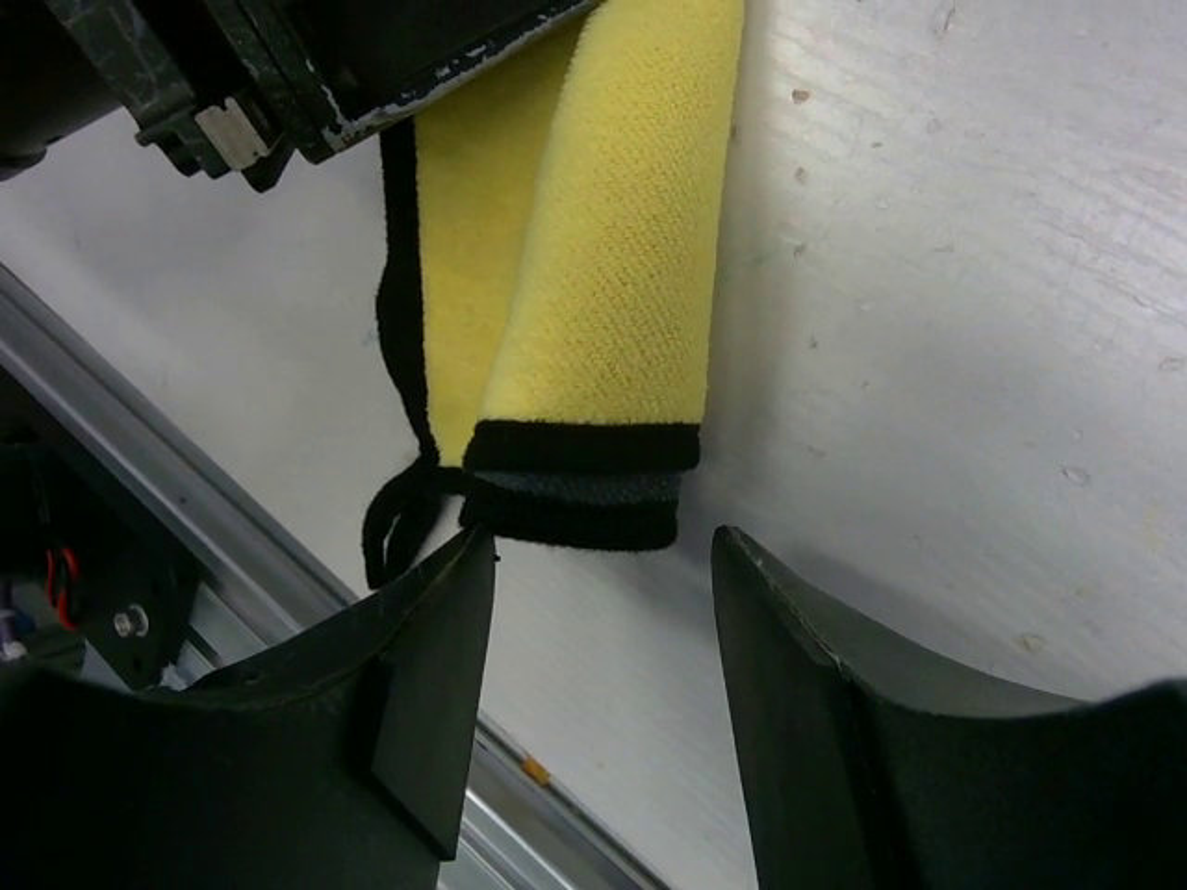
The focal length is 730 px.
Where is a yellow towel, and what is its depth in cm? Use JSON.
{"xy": [546, 316], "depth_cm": 13.8}
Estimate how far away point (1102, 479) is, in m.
0.14
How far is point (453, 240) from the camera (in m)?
0.18
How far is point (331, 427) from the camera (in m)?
0.23
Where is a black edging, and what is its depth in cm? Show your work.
Pixel: (512, 445)
Endpoints: (470, 445), (698, 449)
Size in the image = sqrt((698 - 470)**2 + (449 - 445)**2) = 228 px
True size ~ 4.5 cm
Depth = focal length * true size / size in the image = 730 * 4.5 / 228 = 14.4 cm
